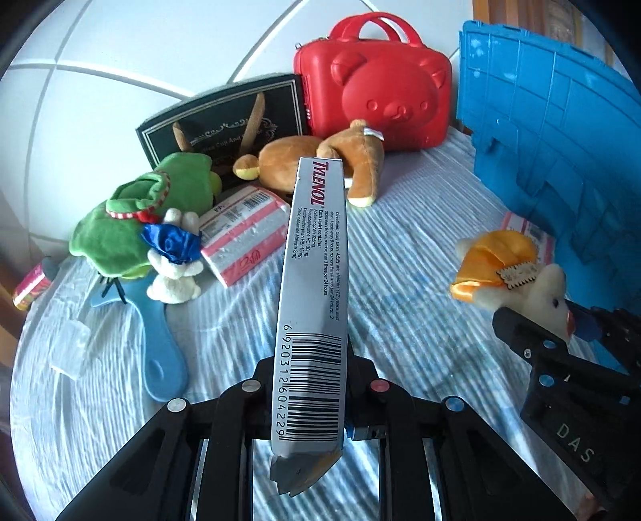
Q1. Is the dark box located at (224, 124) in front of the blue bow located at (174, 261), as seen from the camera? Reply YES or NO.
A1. NO

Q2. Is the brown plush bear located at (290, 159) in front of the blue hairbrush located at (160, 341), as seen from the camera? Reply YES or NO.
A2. NO

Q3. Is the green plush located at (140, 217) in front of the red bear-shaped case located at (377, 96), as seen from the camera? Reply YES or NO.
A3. YES

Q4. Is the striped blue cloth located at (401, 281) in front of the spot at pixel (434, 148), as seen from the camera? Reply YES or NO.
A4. YES

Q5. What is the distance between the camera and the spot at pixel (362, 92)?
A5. Roughly 31.0cm from the viewpoint.

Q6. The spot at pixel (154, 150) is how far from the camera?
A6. It's 29.4cm away.

